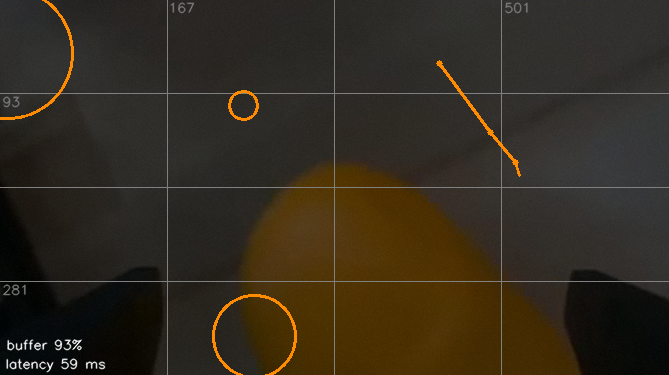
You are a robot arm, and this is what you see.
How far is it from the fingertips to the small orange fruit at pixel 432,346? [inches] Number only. 1.3
